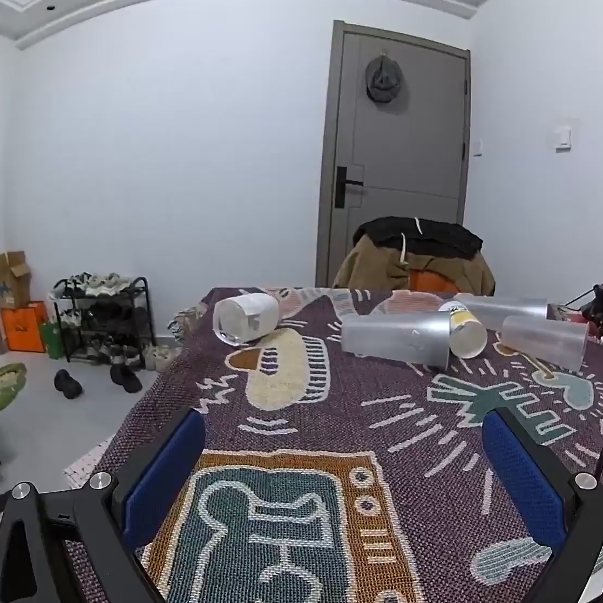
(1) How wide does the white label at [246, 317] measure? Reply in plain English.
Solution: Probably around 6.9 cm.
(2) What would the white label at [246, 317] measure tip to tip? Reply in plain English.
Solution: Probably 10.6 cm.
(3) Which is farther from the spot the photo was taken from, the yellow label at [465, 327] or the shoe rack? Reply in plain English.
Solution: Looks like the shoe rack.
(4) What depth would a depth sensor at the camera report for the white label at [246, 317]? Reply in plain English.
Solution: The white label at [246, 317] sits about 45.3 cm away.
